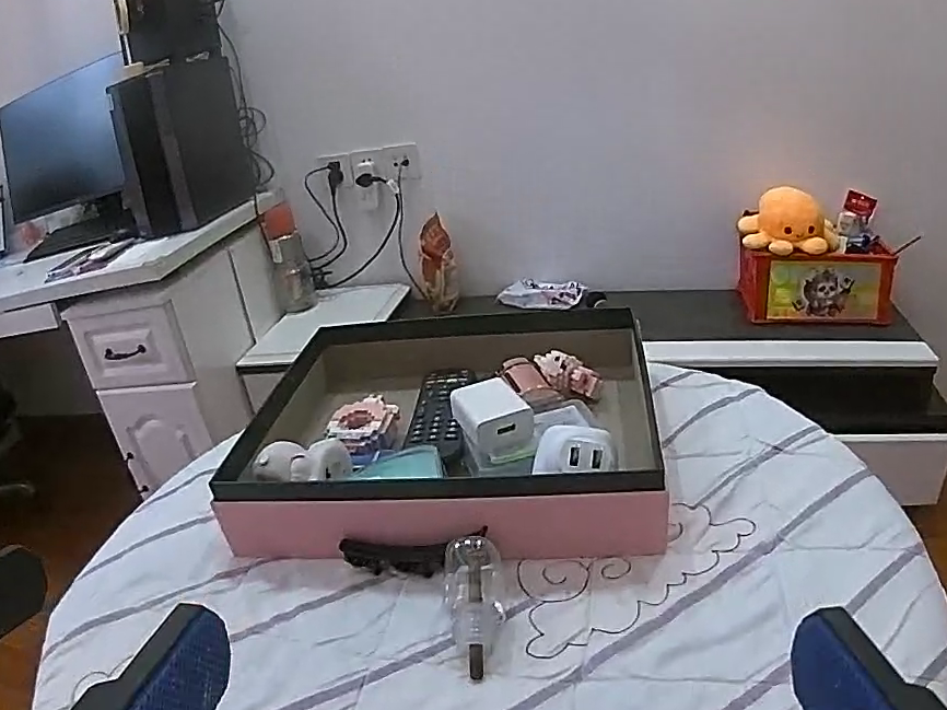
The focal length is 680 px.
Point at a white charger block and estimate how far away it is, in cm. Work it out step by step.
Location: (497, 420)
Edge pixels: (476, 383), (514, 453)
Size in pixels = √((514 - 476)² + (453 - 383)²) = 80 px
True size ≈ 5.5 cm
Depth = focal length · true size / size in pixels = 680 · 5.5 / 80 = 46.8 cm
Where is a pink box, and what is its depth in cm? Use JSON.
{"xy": [563, 514], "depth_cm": 38.2}
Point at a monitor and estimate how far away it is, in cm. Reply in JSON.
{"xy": [59, 139], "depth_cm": 139.8}
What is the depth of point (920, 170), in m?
1.310
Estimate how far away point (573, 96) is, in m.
1.378
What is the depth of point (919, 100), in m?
1.224
